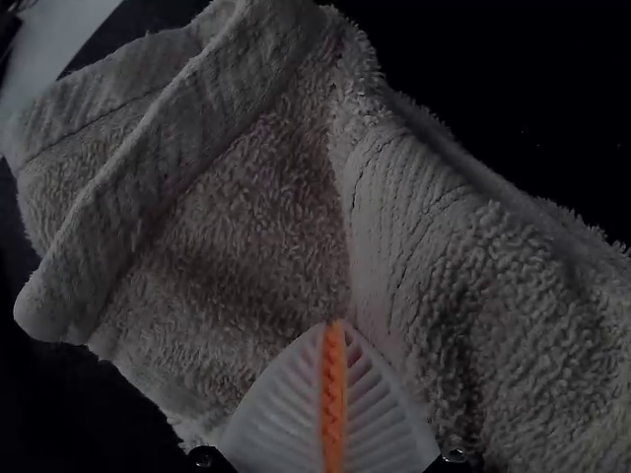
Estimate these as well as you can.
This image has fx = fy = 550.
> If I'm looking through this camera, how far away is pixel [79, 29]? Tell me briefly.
That's 354 millimetres.
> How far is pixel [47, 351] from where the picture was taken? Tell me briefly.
Close to 206 millimetres.
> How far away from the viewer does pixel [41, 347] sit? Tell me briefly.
Approximately 210 millimetres.
